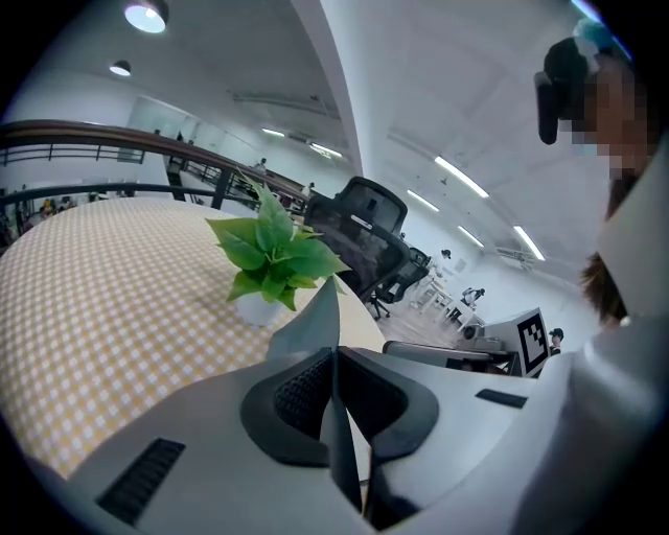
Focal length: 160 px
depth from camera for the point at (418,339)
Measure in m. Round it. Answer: Approx. 2.2 m
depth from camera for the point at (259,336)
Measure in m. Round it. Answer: Approx. 0.2 m
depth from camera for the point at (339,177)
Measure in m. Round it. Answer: Approx. 4.8 m
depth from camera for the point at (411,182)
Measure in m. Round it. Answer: Approx. 4.3 m
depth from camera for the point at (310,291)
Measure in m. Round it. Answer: Approx. 0.4 m
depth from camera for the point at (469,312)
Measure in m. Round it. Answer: Approx. 3.5 m
